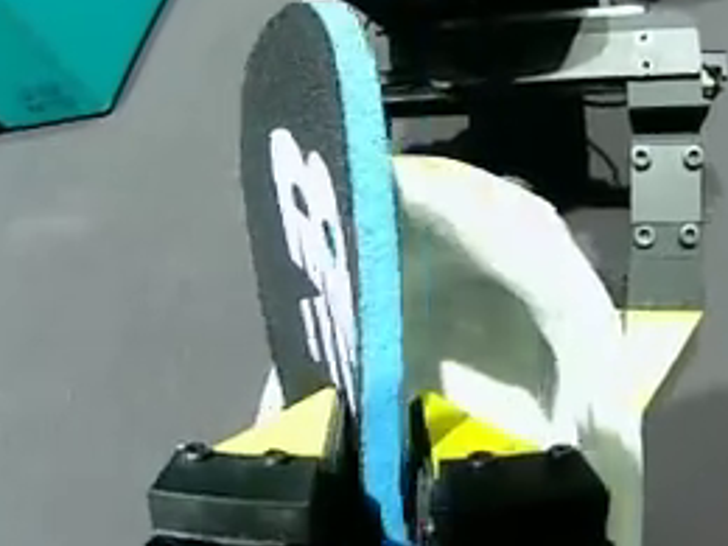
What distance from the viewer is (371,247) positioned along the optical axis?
0.337ft

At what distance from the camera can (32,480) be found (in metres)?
0.261

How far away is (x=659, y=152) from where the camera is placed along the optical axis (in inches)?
5.35

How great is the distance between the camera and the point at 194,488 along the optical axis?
8.5 cm

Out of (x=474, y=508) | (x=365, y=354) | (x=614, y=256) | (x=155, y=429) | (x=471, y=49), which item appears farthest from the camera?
(x=155, y=429)

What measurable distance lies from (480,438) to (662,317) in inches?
2.64

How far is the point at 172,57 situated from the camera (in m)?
0.345

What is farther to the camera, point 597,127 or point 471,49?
point 597,127

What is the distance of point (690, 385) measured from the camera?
0.570 ft

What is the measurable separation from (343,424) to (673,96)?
0.108 m

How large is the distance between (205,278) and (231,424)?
0.070m

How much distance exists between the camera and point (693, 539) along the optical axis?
0.156 metres

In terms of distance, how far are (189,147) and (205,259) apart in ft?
0.237

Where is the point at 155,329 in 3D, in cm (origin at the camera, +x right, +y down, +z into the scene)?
(-9.7, 2.8, 26.6)

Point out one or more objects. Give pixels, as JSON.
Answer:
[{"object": "insole", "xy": [309, 214]}]

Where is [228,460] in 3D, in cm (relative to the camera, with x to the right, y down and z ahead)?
(-2.2, 3.1, 9.2)

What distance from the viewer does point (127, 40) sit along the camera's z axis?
0.349 m

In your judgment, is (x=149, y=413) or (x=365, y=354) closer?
(x=365, y=354)
